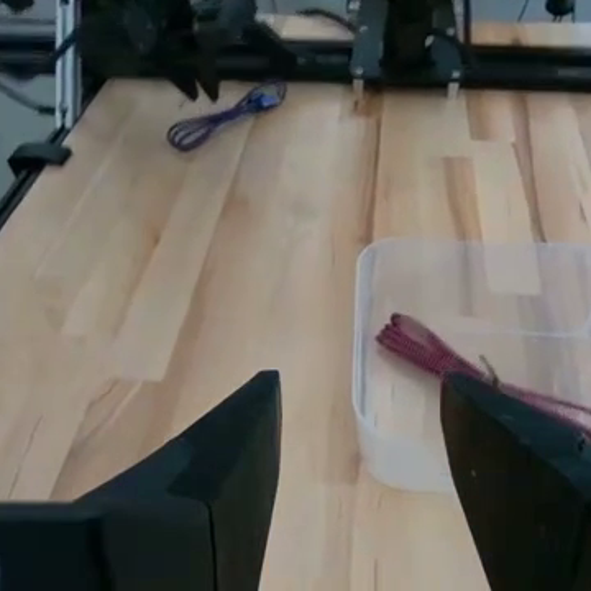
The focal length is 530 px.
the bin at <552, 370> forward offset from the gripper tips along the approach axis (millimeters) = 235
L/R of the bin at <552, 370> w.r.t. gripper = right
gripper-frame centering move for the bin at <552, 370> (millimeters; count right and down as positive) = (153, 121)
